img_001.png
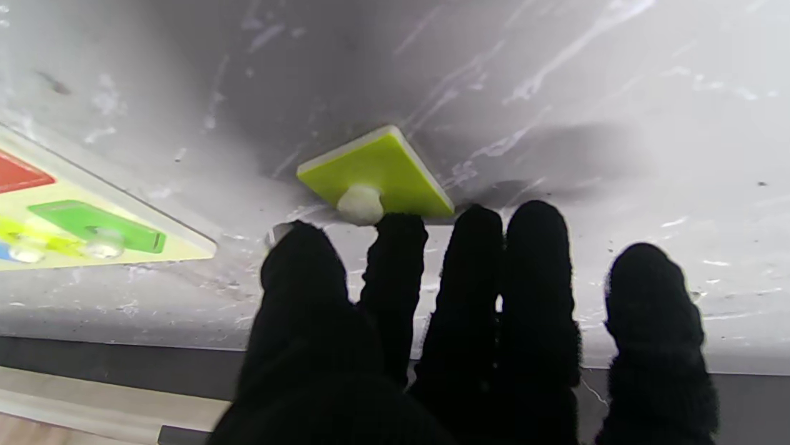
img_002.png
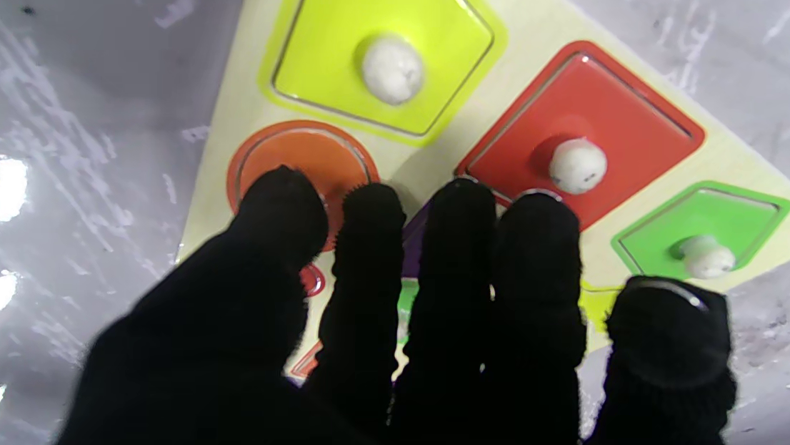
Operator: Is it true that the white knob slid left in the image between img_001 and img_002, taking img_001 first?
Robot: no
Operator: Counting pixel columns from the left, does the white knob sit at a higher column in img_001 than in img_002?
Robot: no
